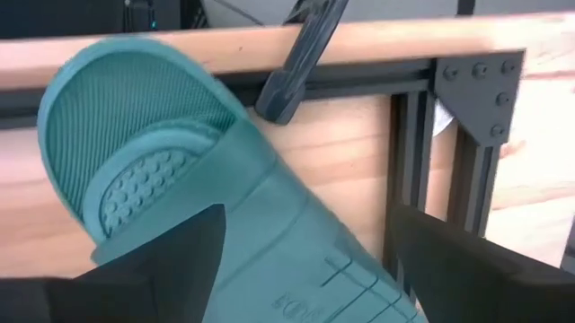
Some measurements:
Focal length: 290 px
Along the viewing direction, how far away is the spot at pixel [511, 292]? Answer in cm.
Its depth is about 5.8cm.
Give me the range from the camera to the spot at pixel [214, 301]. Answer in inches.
It's roughly 5.7in from the lens.
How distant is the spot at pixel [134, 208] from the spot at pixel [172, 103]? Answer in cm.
About 5.1cm, straight-line.
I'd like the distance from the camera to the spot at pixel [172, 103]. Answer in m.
0.134m or so.
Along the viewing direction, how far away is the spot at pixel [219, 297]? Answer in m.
Roughly 0.145m from the viewpoint.
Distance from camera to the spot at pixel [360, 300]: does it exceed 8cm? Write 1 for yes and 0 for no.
1
